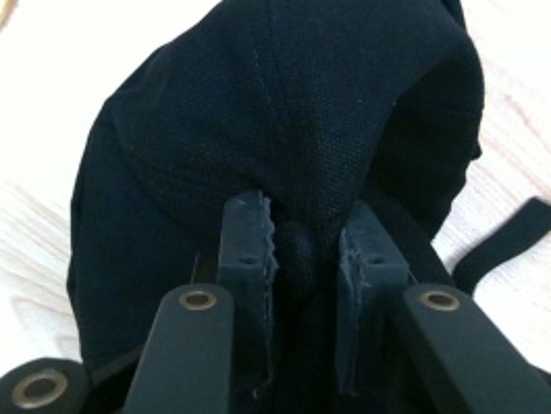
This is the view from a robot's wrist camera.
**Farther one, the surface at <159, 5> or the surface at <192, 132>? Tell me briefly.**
Probably the surface at <159, 5>.

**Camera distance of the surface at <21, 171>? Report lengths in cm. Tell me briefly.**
21.6 cm or so.

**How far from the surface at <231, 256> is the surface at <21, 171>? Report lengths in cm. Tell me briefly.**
roughly 18.1 cm

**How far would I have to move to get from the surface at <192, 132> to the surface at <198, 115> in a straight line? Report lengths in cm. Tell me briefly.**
Straight line: 0.5 cm.

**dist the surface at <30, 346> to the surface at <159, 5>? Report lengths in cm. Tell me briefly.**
It's about 18.0 cm.

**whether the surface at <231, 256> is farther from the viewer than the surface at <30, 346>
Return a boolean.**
False

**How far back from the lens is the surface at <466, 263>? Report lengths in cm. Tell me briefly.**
Somewhere near 21.9 cm.

